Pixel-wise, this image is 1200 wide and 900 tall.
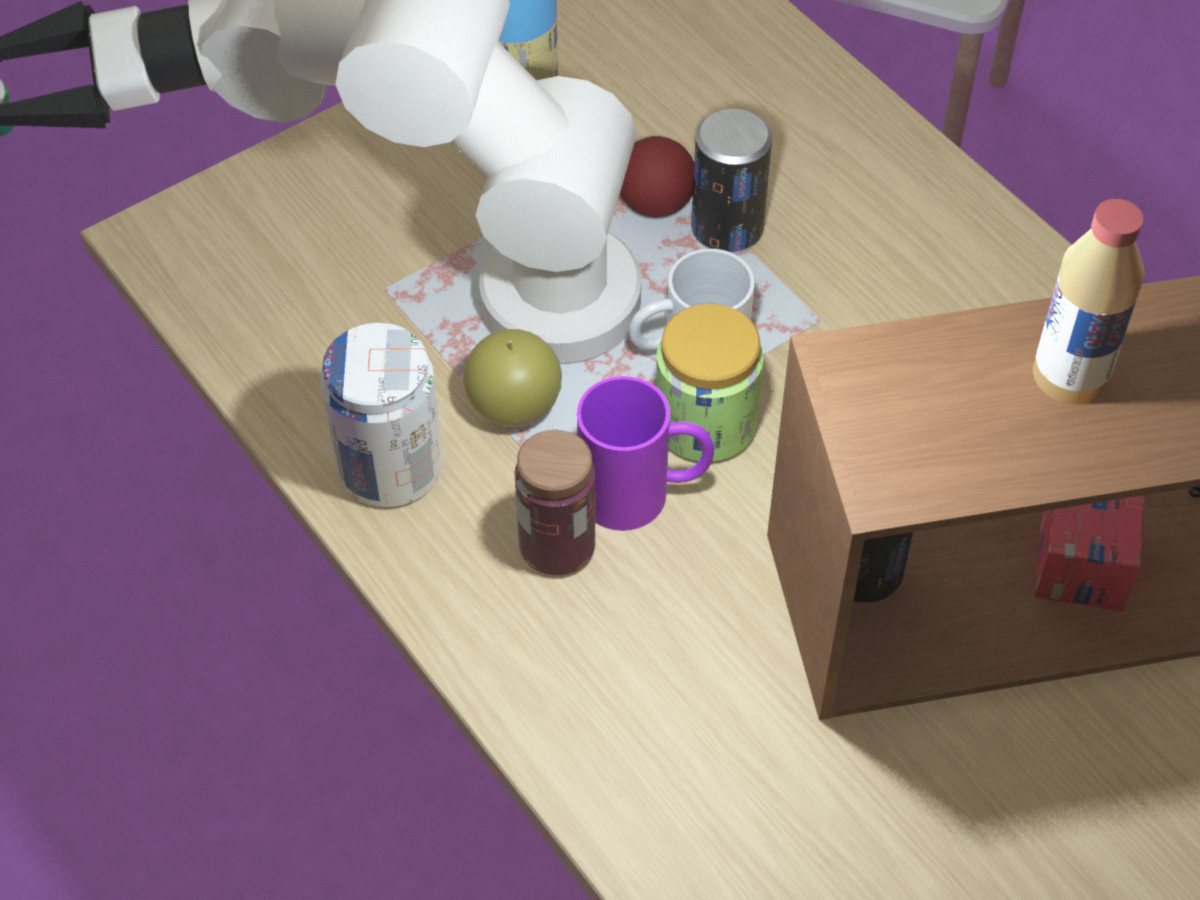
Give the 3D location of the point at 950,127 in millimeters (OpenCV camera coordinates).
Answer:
(462, -425, 2651)

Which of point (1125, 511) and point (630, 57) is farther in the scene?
point (630, 57)

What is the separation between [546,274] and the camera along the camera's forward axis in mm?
1686

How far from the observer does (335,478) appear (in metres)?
1.668

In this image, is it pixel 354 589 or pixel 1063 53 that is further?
pixel 1063 53

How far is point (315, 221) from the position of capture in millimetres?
1836

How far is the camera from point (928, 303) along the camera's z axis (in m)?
1.777

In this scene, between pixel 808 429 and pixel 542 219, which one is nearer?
pixel 808 429

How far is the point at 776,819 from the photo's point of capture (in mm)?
1487

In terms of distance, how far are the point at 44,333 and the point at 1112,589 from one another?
172.4 centimetres

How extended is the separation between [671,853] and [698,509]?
30.5cm

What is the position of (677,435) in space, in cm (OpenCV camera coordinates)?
(6.4, -1.2, 165.3)

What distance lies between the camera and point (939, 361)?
1411 millimetres

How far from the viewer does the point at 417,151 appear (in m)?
1.887

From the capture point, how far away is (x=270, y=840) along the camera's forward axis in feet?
7.703

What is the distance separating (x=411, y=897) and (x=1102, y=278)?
1307 mm

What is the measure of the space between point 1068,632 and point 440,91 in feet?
2.097
